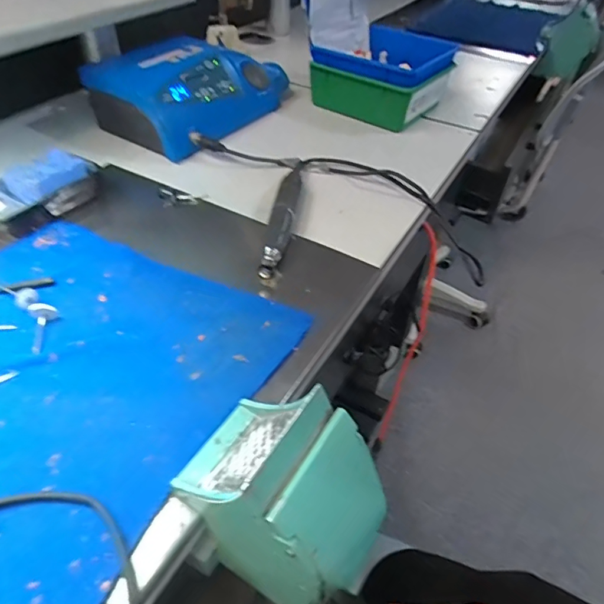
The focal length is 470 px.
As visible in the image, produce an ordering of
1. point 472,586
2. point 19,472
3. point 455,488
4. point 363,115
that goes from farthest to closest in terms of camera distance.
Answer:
point 455,488
point 363,115
point 472,586
point 19,472

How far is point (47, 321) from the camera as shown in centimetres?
38.0

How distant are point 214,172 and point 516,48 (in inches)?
33.85

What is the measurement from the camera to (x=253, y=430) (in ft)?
1.010

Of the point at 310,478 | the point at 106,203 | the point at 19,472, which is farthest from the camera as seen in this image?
the point at 106,203

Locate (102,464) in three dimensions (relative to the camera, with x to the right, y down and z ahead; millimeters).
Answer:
(-127, 103, 300)

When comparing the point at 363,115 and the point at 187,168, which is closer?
the point at 187,168

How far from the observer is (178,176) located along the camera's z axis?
1.853 feet

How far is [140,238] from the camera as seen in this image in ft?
1.661

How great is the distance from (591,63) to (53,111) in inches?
48.90

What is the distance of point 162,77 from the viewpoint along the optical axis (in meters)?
0.586

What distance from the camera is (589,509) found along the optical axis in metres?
1.217

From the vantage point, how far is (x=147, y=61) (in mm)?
612

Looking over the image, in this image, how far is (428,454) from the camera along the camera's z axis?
4.027 ft

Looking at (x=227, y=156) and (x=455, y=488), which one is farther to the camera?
(x=455, y=488)

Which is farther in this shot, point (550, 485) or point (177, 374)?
point (550, 485)

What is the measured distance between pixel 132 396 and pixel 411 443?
103.3cm

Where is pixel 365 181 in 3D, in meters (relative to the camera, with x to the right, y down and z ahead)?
(0.077, -0.145, 0.570)

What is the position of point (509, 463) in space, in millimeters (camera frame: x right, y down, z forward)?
(565, 439, 1280)

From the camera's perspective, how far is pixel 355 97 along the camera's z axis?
685 mm

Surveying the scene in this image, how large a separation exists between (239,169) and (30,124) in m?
0.329

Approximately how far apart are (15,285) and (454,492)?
1099 mm

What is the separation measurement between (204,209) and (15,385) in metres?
0.265
